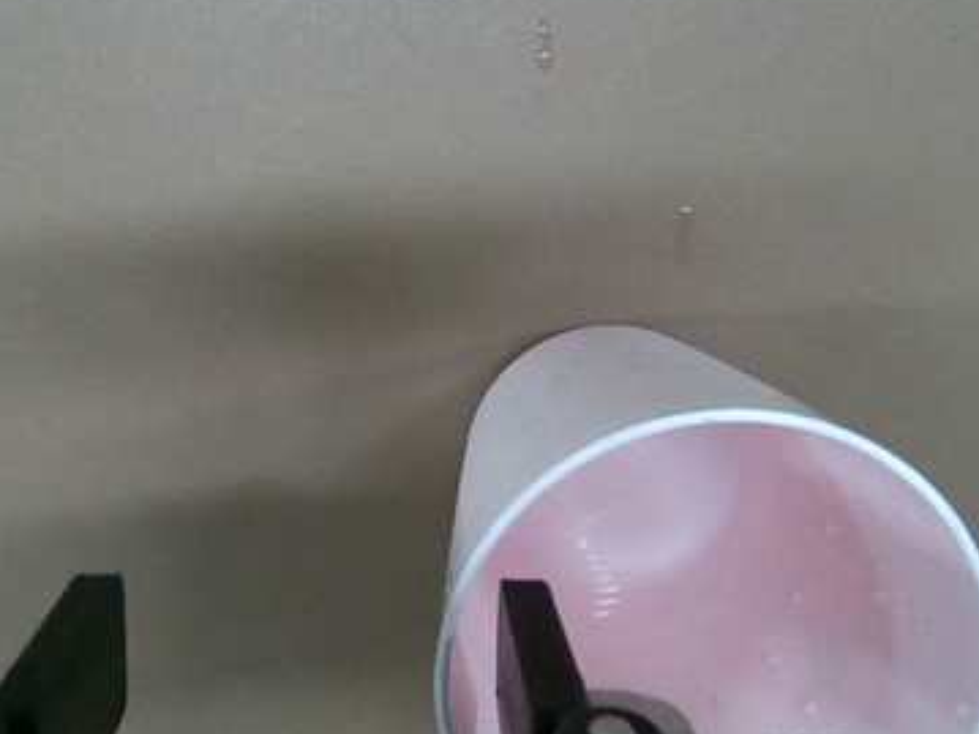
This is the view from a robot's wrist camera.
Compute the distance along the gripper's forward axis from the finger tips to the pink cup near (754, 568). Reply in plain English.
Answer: In the gripper's forward direction, the gap from the tips to the pink cup near (754, 568) measures 39 millimetres.
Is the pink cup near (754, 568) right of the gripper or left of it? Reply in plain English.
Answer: In this image, the pink cup near (754, 568) sits on the gripper's right.
